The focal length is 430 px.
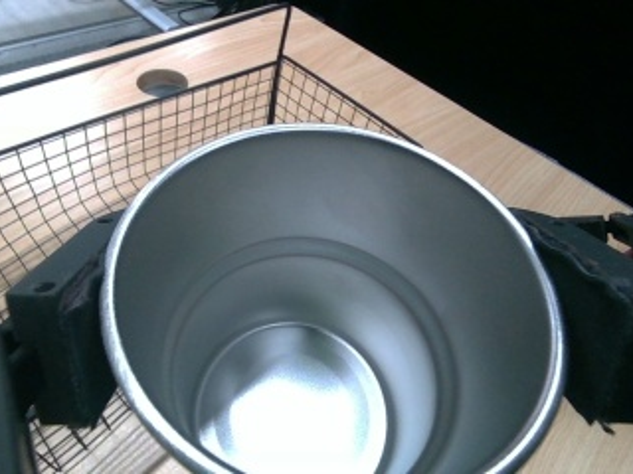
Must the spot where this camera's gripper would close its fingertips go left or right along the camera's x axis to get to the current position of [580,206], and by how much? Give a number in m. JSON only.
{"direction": "right", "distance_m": 0.240}

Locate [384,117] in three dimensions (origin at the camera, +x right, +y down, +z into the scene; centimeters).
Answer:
(7.0, -12.4, 44.6)

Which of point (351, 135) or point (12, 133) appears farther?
point (12, 133)

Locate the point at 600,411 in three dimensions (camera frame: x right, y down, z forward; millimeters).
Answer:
(46, 28, 71)

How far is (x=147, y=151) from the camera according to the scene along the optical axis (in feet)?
1.172

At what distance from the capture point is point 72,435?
21.1cm

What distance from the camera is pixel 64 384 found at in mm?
66

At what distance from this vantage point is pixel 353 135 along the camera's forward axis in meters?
0.096

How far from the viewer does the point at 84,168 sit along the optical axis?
0.333 metres

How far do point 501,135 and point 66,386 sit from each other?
18.86 inches

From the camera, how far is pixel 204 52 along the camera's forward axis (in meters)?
0.471

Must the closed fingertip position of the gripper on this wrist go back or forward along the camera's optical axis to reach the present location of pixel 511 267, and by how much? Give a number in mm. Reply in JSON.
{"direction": "back", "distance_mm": 27}

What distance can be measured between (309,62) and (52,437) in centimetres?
43.3

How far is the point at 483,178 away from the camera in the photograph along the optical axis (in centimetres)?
41.1

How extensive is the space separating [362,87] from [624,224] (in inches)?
11.07

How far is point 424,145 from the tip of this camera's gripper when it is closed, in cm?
34.4

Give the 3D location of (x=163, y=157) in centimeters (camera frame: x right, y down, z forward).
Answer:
(-12.9, -6.7, 35.5)

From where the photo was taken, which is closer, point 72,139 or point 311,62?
point 72,139

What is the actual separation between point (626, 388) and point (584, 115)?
98.3 centimetres

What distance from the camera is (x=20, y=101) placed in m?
0.371

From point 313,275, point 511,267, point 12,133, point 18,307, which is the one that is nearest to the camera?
point 18,307

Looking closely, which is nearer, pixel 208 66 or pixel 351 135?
pixel 351 135

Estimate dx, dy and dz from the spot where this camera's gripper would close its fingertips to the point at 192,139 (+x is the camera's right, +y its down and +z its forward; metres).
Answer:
(-0.115, -0.089, 0.264)

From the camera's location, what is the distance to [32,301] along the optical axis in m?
0.060

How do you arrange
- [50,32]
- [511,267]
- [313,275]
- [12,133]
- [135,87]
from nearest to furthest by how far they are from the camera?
[511,267], [313,275], [12,133], [135,87], [50,32]

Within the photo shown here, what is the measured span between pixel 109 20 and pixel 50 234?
1.765 metres

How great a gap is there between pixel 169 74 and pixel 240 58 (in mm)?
84
